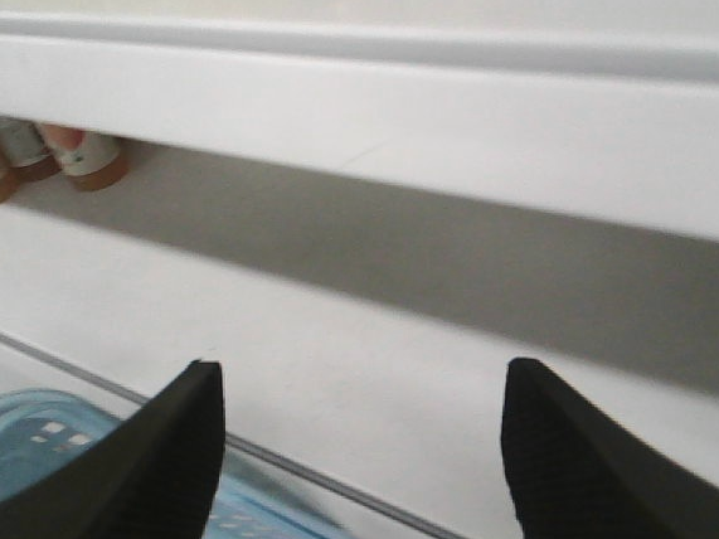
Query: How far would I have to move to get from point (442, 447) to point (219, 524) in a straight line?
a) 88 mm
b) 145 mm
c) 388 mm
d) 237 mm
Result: b) 145 mm
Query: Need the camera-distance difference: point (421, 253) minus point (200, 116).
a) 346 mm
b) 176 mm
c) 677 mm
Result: a) 346 mm
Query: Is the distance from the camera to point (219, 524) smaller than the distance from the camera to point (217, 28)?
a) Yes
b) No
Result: b) No
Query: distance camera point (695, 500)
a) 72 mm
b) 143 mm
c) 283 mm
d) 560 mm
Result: a) 72 mm
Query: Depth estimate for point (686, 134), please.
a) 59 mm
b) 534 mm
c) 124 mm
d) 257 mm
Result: c) 124 mm
